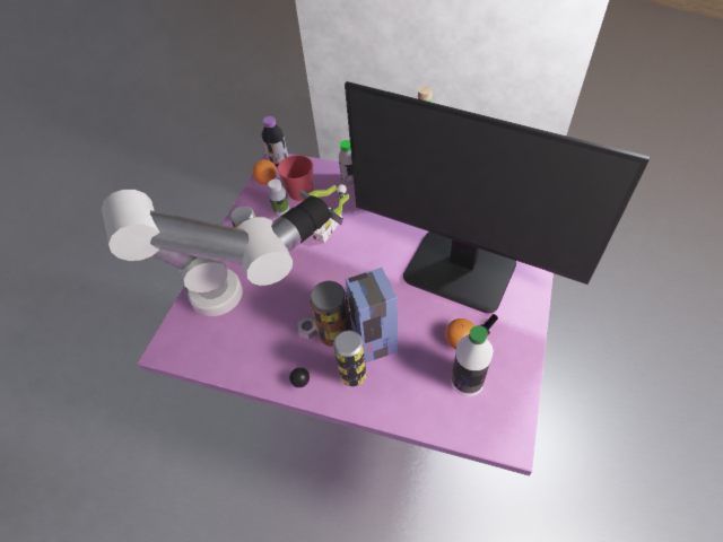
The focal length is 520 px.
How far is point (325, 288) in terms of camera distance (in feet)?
3.259

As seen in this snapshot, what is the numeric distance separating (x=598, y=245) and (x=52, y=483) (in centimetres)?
177.1

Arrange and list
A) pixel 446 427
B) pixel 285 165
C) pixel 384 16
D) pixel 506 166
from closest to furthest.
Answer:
pixel 506 166 < pixel 446 427 < pixel 285 165 < pixel 384 16

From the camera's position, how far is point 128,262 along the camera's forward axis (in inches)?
88.20

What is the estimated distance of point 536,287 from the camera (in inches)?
44.92

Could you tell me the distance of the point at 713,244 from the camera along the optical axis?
2.116 m

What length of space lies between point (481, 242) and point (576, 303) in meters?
1.098

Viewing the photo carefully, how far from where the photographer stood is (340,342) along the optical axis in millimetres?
933

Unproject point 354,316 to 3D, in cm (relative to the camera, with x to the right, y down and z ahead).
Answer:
(-1.4, 8.6, 98.4)

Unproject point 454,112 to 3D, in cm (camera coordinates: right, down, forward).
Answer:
(15.4, -26.2, 86.4)

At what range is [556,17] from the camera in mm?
1317

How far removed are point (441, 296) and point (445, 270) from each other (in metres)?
0.068

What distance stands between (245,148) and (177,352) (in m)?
1.762

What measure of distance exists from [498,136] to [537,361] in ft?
1.494

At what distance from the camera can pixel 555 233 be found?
95.6 cm

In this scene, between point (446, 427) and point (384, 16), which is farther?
point (384, 16)

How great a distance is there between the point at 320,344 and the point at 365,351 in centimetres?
11.6

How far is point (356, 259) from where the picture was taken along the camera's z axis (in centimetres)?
121.8

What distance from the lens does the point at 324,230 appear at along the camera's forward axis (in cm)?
123.9

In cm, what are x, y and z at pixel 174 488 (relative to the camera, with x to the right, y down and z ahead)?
(-59.4, 69.1, 166.0)

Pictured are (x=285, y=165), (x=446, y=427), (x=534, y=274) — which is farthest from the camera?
(x=285, y=165)

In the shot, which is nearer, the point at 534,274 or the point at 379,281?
the point at 379,281
